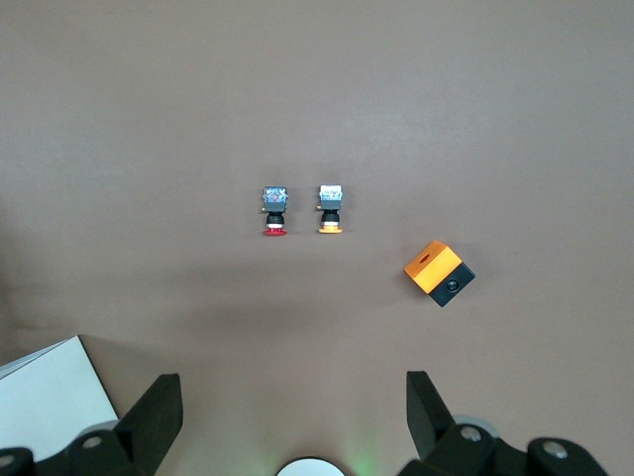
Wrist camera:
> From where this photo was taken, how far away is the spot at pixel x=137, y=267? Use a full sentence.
From the viewpoint of this photo, the spot at pixel x=137, y=267 is 66.1 cm away.
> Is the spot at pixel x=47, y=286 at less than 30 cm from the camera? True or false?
False.
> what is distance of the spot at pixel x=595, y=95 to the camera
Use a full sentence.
Along the camera's viewing axis, the spot at pixel x=595, y=95 is 60.5 cm out.
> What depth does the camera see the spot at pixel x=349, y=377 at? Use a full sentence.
The camera is separated from the spot at pixel x=349, y=377 by 68.1 cm.
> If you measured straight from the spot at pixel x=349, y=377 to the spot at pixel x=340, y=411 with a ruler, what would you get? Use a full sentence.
The distance separating the spot at pixel x=349, y=377 and the spot at pixel x=340, y=411 is roughly 6.7 cm.
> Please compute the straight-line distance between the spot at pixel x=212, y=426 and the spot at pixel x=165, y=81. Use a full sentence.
The vector from the spot at pixel x=212, y=426 to the spot at pixel x=165, y=81 has a length of 60.7 cm.
